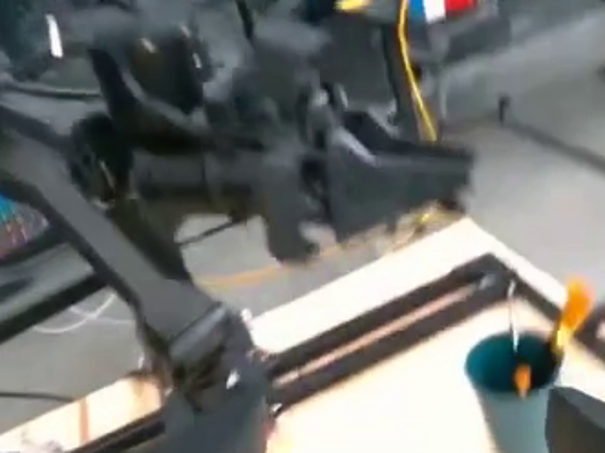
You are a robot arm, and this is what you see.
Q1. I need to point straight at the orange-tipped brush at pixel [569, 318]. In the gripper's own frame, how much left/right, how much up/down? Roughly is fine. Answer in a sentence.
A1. Shift 6 inches to the right and 4 inches down.

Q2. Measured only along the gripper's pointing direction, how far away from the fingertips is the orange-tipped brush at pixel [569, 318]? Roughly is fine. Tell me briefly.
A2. About 13 inches along the axis.

